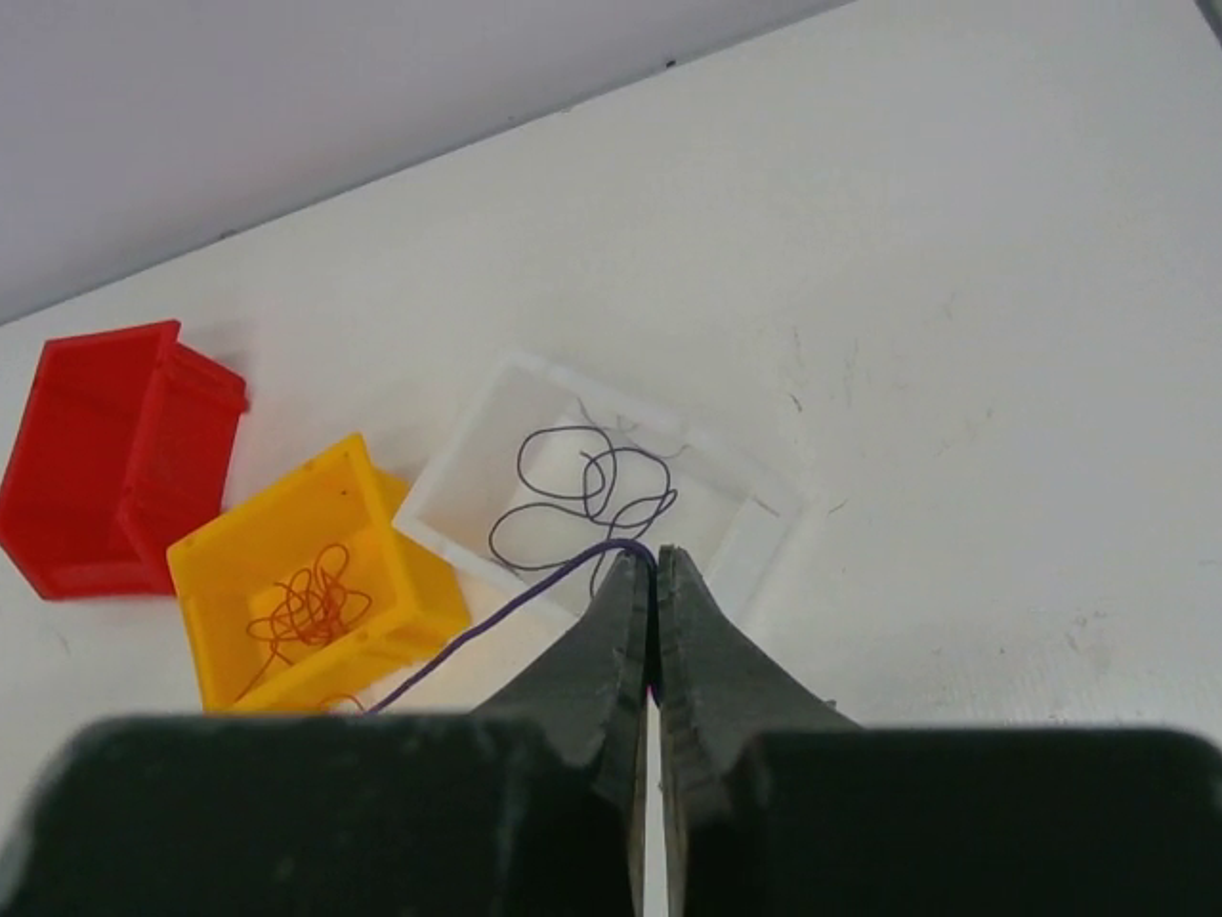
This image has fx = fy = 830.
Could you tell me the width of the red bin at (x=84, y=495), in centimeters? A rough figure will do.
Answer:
14
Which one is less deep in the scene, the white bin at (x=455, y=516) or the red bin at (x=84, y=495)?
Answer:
white bin
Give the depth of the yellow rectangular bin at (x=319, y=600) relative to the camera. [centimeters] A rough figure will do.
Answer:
53
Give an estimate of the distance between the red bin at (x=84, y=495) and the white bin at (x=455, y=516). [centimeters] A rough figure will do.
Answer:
32
